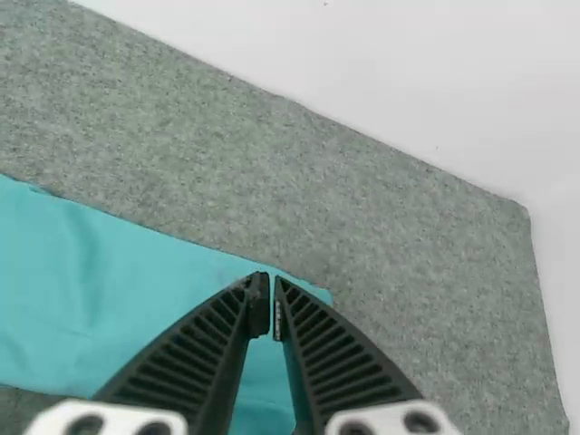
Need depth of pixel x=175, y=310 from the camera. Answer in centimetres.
34.6 centimeters
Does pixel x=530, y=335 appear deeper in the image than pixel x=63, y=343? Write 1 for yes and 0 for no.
1
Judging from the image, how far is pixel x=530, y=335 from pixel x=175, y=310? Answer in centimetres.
43.0 centimeters
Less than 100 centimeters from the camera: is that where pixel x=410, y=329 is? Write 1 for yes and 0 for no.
1
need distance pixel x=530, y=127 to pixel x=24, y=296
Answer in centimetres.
54.8 centimeters
